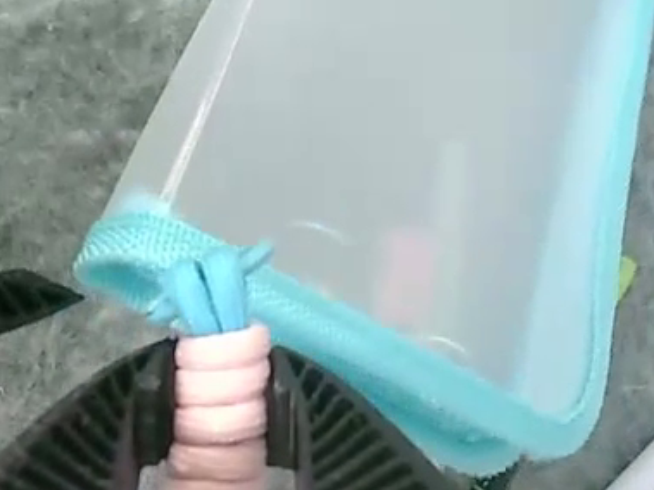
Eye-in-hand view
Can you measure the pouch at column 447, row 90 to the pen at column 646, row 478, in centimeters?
about 15.4cm
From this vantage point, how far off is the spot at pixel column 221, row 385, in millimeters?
about 127mm
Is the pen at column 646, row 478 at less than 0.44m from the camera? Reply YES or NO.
YES
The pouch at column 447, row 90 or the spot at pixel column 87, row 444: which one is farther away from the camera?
the pouch at column 447, row 90
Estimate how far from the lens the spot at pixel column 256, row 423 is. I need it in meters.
about 0.126m
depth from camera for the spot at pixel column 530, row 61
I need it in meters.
about 0.282m
